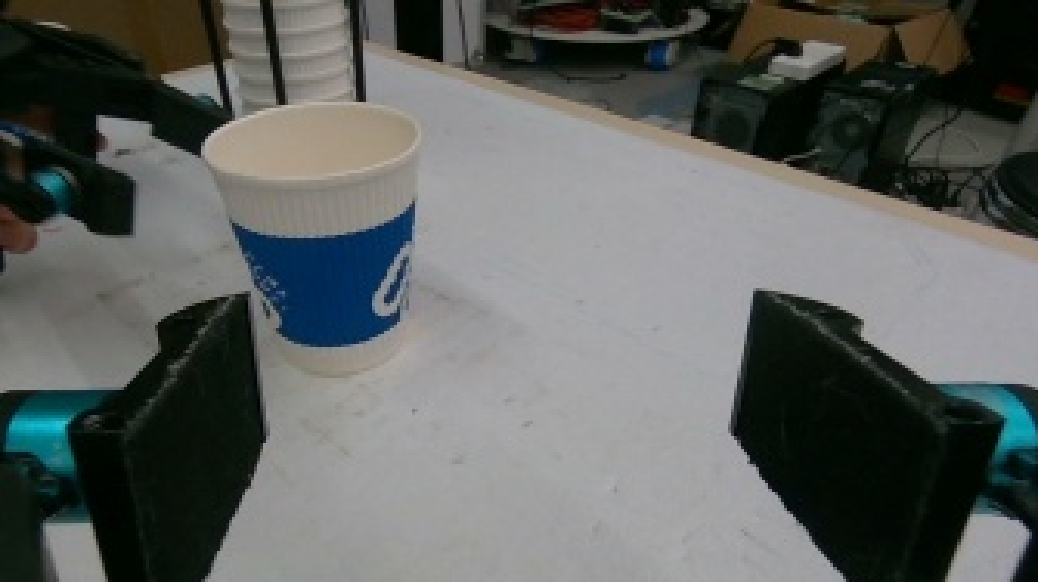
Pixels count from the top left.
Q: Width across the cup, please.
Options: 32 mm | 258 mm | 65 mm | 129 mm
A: 65 mm
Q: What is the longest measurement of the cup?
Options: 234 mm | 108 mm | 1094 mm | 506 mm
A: 108 mm
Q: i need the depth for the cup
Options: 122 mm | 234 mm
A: 234 mm
